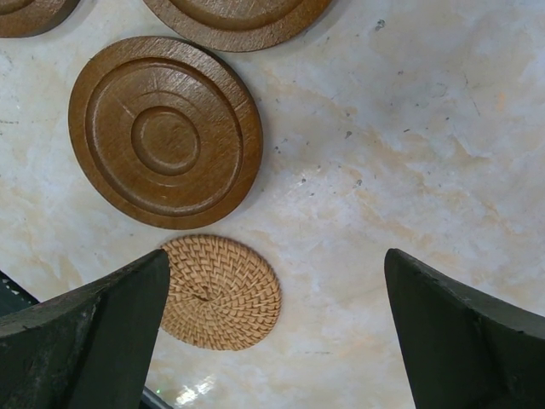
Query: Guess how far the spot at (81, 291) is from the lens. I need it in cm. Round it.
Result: 10 centimetres
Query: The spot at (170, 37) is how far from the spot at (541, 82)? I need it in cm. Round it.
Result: 19 centimetres
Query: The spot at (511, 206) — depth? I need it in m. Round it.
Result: 0.21 metres
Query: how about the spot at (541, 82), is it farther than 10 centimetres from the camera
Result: Yes
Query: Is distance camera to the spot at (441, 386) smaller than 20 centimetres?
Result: Yes
